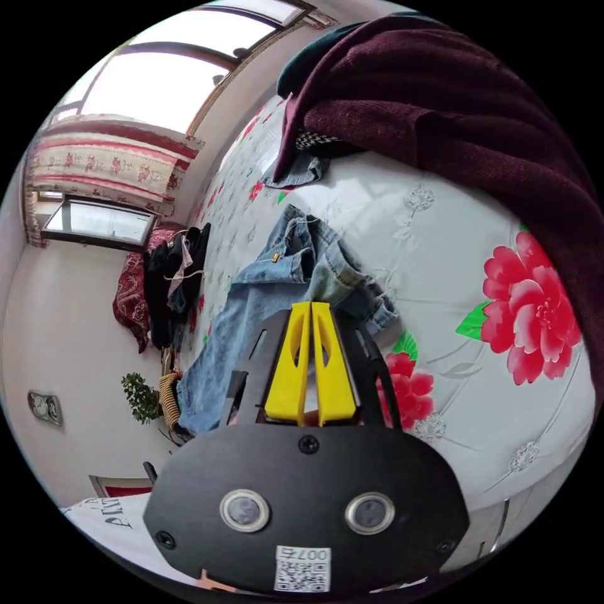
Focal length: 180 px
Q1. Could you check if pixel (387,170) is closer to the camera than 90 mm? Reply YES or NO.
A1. NO

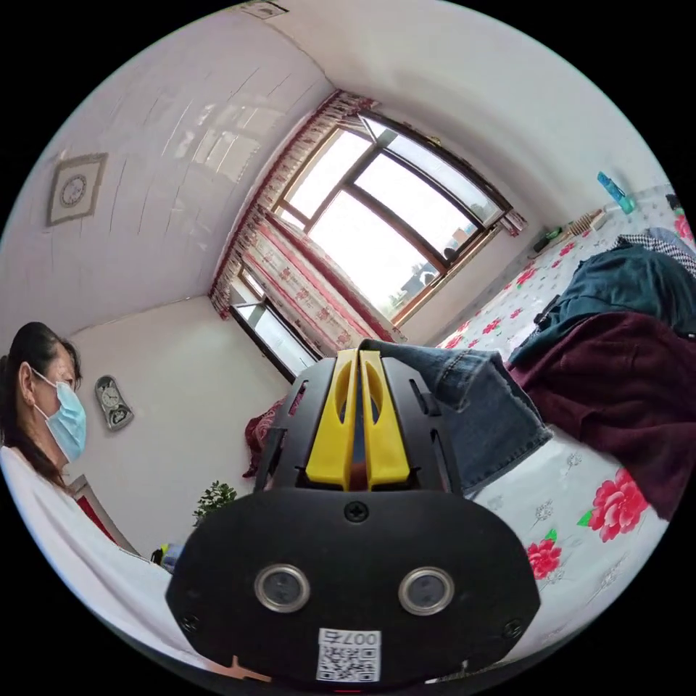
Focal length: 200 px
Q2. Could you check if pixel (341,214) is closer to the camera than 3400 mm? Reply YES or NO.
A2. YES

